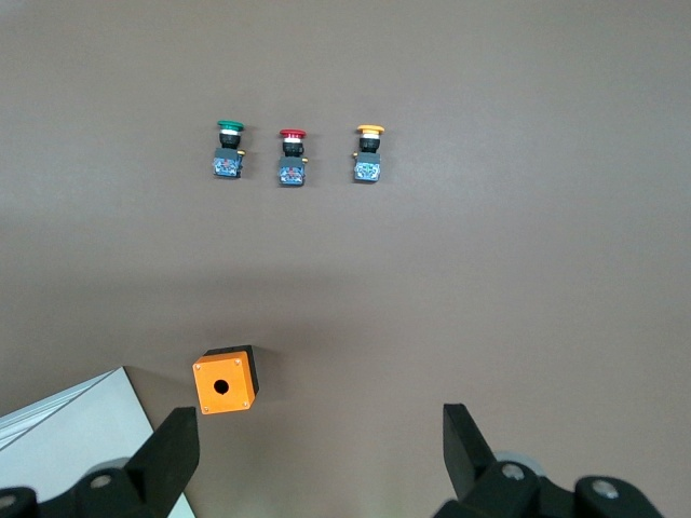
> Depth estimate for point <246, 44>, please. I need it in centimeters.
60.5 cm.
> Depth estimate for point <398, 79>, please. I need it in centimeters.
60.6 cm.
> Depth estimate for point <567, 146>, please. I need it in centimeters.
61.3 cm.
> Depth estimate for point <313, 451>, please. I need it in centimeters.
68.6 cm.
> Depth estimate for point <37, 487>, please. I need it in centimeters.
44.7 cm.
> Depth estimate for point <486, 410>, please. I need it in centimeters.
66.9 cm.
